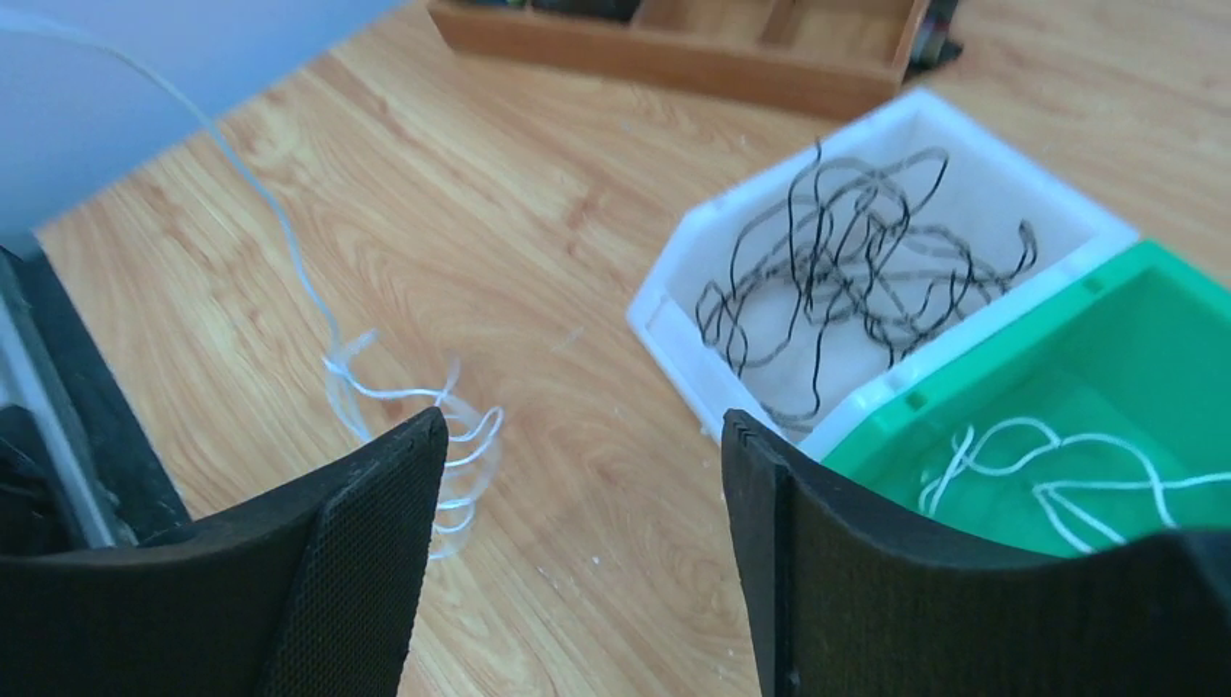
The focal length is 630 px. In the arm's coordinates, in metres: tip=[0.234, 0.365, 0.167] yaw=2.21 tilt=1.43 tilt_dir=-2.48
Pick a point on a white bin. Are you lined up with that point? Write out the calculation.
White bin: at (998, 192)
Where the gripper would land if lowered straight down: (642, 574)
Offset right in the picture ≈ 0.173 m
Offset up in the picture ≈ 0.149 m
Picture right, in the arm's axes = (cos(yaw), sin(yaw)) = (cos(2.21), sin(2.21)) = (-0.597, 0.803)
Picture up, in the arm's axes = (-sin(yaw), cos(yaw)) = (-0.803, -0.597)
Move = offset right × picture right + offset up × picture up = 0.173 × (-0.597, 0.803) + 0.149 × (-0.803, -0.597) = (-0.223, 0.050) m
Goal = tip + move = (0.234, 0.365) + (-0.223, 0.050) = (0.011, 0.415) m
Distance to move = √((-0.223)² + 0.050²) = 0.229 m
Lined up (within 0.02 m)? 0.229 ≥ 0.02, so no
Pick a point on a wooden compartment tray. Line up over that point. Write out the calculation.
Wooden compartment tray: at (806, 66)
Where the gripper would land if lowered straight down: (642, 574)
Offset right in the picture ≈ 0.110 m
Offset up in the picture ≈ 0.284 m
Picture right, in the arm's axes = (cos(yaw), sin(yaw)) = (cos(2.21), sin(2.21)) = (-0.597, 0.803)
Picture up, in the arm's axes = (-sin(yaw), cos(yaw)) = (-0.803, -0.597)
Move = offset right × picture right + offset up × picture up = 0.110 × (-0.597, 0.803) + 0.284 × (-0.803, -0.597) = (-0.294, -0.081) m
Goal = tip + move = (0.234, 0.365) + (-0.294, -0.081) = (-0.060, 0.284) m
Distance to move = √((-0.294)² + (-0.081)²) = 0.305 m
Lined up before moving (within 0.02 m)? 0.305 ≥ 0.02, so no
